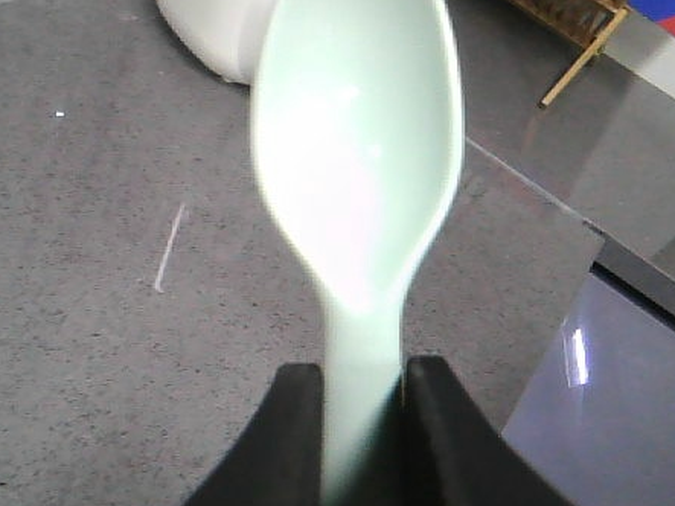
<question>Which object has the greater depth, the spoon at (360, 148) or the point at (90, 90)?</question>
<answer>the point at (90, 90)</answer>
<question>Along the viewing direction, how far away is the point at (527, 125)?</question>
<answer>1.011 m</answer>
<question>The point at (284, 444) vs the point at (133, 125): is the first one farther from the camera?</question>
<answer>no</answer>
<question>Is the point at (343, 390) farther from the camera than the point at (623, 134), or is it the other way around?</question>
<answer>the point at (623, 134)</answer>
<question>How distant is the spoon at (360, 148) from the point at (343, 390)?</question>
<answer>0.050 m</answer>
